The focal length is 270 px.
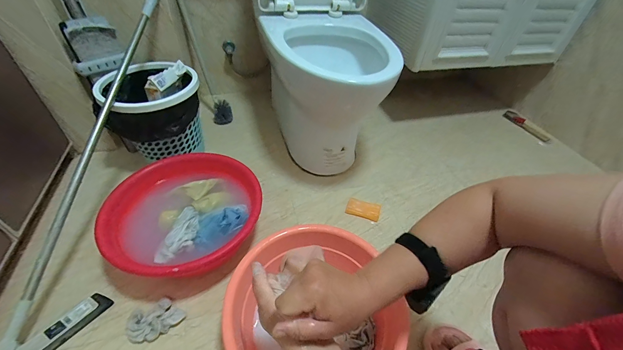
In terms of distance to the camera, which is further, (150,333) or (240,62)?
(240,62)

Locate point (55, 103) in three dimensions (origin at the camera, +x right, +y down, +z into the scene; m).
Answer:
(-0.755, -0.210, 0.804)

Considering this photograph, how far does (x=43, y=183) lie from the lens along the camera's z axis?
814 millimetres

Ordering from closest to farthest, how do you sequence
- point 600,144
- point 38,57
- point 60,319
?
point 60,319 → point 38,57 → point 600,144

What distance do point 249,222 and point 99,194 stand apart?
1.928 ft

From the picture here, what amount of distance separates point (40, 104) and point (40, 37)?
0.186m

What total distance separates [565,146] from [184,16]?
1.568 metres

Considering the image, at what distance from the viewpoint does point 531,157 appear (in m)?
1.094

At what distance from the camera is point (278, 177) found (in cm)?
92.6

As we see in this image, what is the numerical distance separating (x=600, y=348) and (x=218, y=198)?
71.4 centimetres

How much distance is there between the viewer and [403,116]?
1.274 metres

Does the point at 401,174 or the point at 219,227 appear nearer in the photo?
the point at 219,227

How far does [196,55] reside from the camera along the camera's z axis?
1.073m

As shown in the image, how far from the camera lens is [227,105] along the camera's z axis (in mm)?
1093

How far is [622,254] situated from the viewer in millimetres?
210

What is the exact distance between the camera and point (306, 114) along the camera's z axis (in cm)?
79.6

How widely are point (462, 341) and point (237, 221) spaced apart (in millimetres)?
551

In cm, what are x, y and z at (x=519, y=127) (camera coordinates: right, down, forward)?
(90.2, -20.6, 118.4)

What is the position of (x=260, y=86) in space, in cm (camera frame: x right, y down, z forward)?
(-22.9, -40.2, 123.7)

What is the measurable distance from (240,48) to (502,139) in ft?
3.829

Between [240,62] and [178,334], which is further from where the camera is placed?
[240,62]

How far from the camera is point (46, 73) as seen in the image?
758mm

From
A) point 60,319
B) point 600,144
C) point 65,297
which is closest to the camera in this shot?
point 60,319
